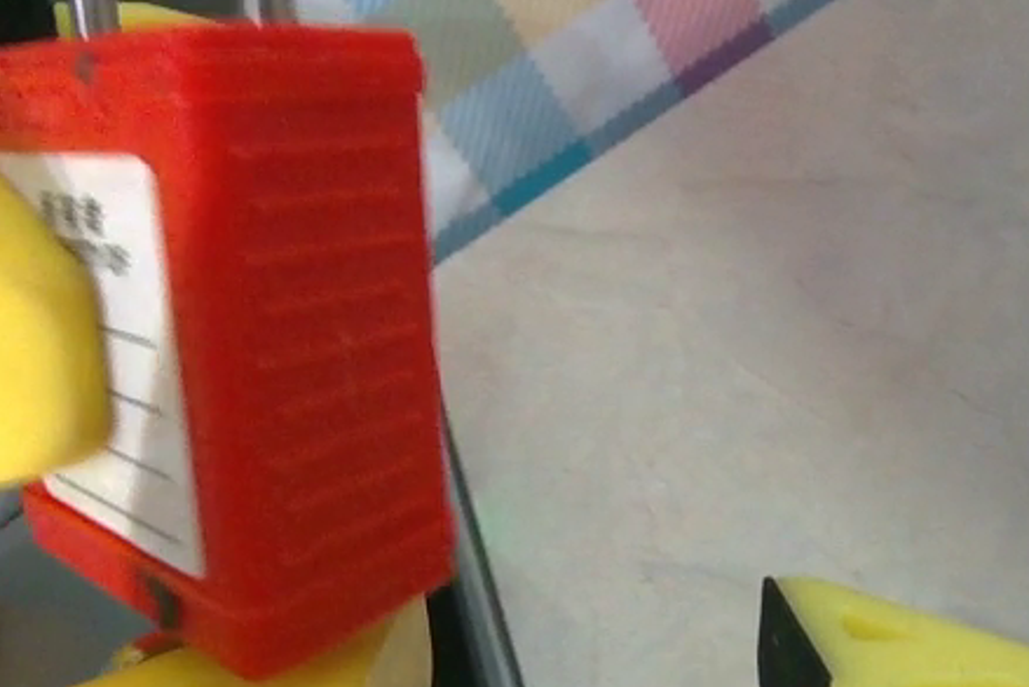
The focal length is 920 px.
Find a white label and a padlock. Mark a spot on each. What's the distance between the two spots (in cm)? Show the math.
White label: pixel (99, 200), depth ≈ 6.5 cm
Padlock: pixel (228, 169), depth ≈ 5.8 cm
Offset across the image ≈ 1.2 cm
Depth offset = 6.5 − 5.8 = 0.7 cm
Distance = √(offset across the image² + depth offset²) = √(1.2² + 0.7²) = 1.4 cm
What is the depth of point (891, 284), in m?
0.460
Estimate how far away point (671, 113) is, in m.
0.671
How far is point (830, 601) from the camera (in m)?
0.083
